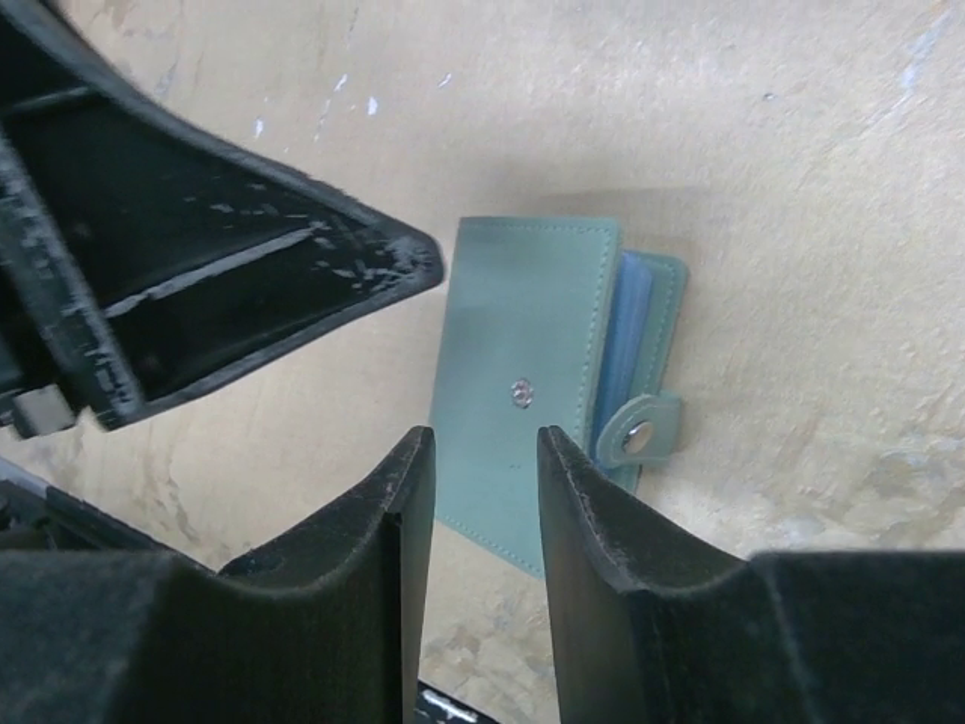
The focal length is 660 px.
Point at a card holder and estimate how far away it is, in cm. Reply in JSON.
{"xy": [561, 312], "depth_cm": 18.7}
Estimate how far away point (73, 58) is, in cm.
11.8
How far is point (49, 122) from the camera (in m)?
0.126
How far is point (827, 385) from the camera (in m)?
0.179
